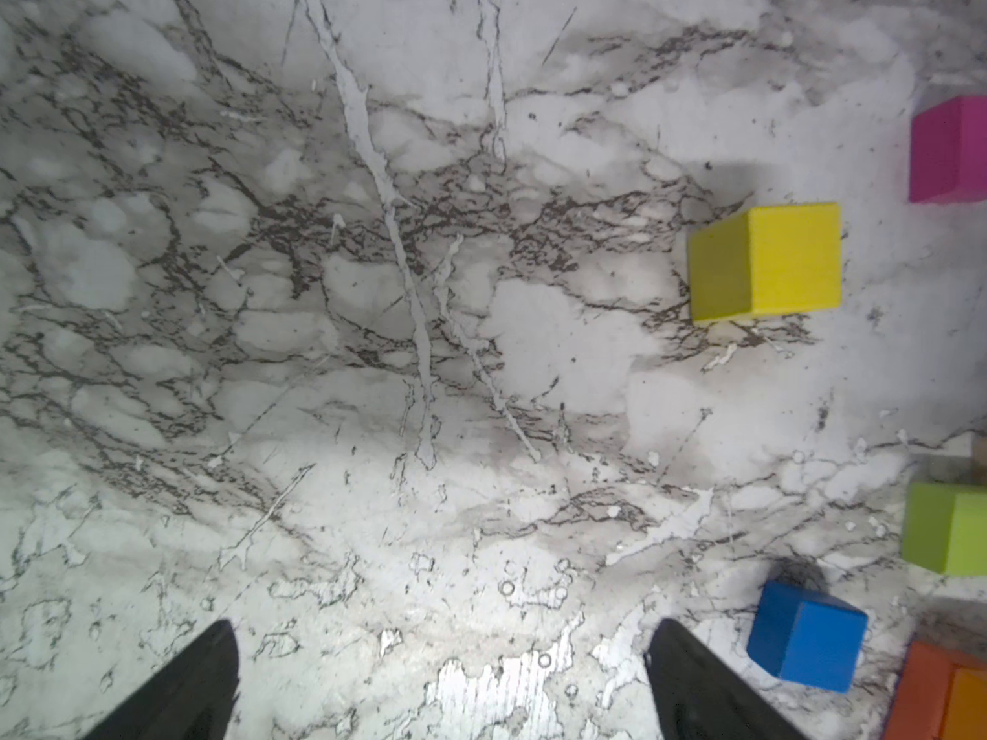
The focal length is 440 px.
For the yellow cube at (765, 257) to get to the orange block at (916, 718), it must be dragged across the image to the right.
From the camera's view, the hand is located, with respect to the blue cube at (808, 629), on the left.
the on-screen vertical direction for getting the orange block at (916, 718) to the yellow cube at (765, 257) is up
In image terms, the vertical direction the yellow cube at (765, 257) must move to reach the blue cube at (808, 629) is down.
